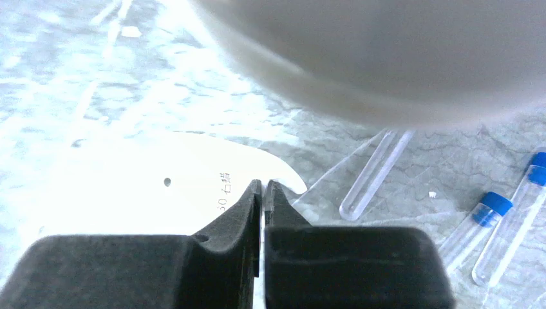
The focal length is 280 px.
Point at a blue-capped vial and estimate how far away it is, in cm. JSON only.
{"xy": [484, 217], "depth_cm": 15.9}
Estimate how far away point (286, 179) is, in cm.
16.7
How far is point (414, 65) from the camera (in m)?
0.157
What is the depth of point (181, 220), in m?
0.172
